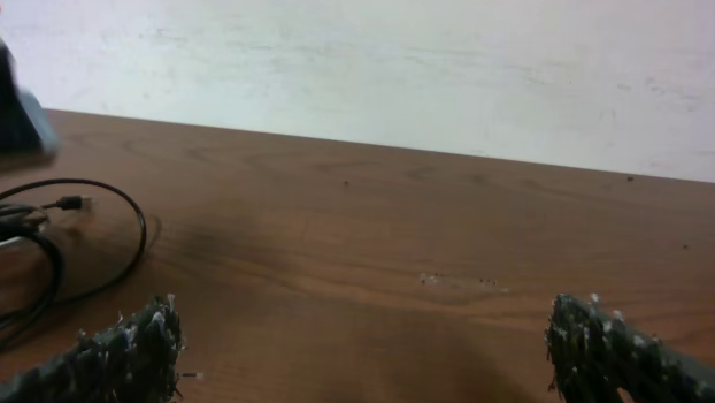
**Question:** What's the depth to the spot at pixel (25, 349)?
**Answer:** Maybe 26.6 cm.

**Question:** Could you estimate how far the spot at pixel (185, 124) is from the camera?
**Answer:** Depth: 63.5 cm.

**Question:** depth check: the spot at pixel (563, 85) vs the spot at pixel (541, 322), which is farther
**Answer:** The spot at pixel (563, 85), I'd say.

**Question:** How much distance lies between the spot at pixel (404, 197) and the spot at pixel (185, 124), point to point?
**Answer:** Estimated: 40.8 cm.

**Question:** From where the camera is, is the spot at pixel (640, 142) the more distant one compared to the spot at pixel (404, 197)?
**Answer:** yes

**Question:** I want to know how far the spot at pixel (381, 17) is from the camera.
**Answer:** 50.8 cm, roughly.

